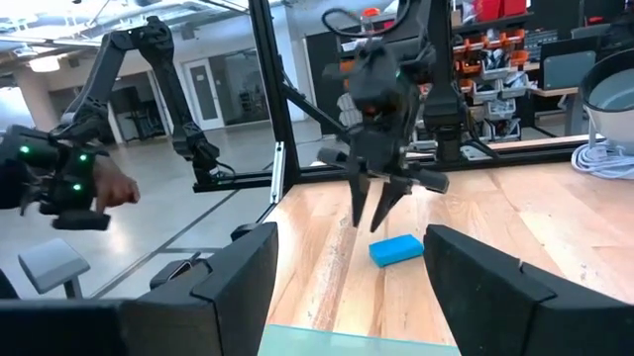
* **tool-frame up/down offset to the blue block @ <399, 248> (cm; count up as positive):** -17.3
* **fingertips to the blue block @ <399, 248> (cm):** 32.5
